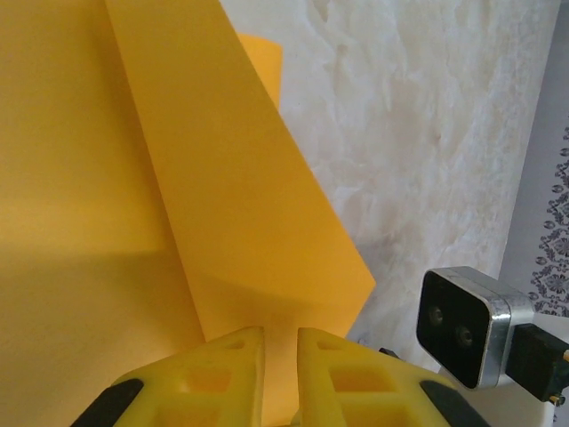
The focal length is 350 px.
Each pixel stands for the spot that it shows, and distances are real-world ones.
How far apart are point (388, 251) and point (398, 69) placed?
10.8 cm

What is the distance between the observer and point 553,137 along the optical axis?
557mm

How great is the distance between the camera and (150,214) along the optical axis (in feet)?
0.329

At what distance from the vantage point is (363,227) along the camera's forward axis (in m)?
0.194

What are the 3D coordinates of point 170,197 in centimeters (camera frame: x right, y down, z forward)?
(-2.8, -0.5, 9.0)

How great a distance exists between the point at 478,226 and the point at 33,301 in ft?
1.379

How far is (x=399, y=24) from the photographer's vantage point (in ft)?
0.608

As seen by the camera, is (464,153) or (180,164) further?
(464,153)

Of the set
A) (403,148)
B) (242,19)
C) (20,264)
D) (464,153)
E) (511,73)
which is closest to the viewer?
(20,264)

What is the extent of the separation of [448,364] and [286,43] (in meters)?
0.154

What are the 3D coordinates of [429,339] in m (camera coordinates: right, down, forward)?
(0.074, 0.060, 0.170)

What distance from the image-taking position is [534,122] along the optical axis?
57.5cm

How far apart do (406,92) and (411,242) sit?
0.342ft

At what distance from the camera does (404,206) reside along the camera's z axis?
0.758 feet

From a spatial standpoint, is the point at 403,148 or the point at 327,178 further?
the point at 403,148

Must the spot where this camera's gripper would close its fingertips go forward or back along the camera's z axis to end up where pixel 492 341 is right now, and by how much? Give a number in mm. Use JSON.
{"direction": "forward", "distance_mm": 42}

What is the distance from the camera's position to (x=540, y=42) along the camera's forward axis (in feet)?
1.528

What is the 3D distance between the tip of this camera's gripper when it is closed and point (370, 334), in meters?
0.152

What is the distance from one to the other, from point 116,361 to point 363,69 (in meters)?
0.158

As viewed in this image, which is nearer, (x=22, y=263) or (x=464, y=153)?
(x=22, y=263)

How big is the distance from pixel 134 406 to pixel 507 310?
0.136m

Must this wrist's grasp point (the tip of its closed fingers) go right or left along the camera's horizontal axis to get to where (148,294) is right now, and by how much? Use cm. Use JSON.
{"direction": "left", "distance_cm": 4.0}

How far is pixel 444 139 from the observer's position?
0.264 m

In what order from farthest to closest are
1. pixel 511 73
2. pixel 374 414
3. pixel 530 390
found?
pixel 511 73 → pixel 530 390 → pixel 374 414

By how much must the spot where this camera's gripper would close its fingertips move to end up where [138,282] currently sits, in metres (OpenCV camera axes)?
(-0.042, -0.015, 0.007)

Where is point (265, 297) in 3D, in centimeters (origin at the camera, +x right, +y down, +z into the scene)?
(-0.3, 2.1, 9.2)

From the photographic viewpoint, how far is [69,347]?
91mm
